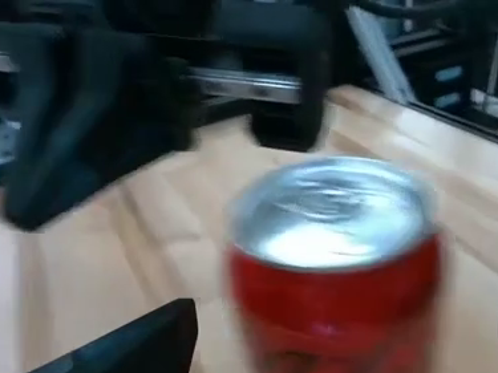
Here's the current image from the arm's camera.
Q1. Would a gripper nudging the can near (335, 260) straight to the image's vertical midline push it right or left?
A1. Left.

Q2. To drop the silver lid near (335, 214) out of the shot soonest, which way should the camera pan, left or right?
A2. Left.

